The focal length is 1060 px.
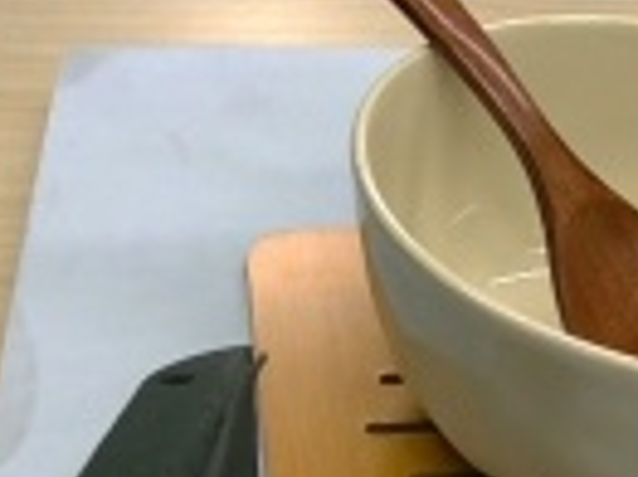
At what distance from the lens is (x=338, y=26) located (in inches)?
17.06

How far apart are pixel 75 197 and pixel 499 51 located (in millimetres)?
132

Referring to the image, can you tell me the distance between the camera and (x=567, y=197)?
0.212 m

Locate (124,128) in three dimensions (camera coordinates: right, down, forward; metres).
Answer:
(-0.057, -0.032, 0.328)

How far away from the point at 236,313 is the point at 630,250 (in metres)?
0.099

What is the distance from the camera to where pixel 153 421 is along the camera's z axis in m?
0.088

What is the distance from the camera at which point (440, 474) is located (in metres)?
0.216

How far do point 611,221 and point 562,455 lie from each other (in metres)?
0.060

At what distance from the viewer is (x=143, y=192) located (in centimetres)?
30.2

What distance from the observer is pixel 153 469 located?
80 millimetres

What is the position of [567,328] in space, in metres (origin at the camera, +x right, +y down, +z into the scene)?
(0.050, 0.018, 0.206)

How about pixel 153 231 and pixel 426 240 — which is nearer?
pixel 426 240

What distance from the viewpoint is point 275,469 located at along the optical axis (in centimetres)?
21.6

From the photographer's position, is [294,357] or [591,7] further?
[591,7]

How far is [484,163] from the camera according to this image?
0.780 ft

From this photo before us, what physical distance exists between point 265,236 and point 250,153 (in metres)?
0.047

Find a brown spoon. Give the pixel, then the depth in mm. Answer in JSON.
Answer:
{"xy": [479, 85], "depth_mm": 219}

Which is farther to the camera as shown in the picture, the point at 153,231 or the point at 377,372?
the point at 153,231
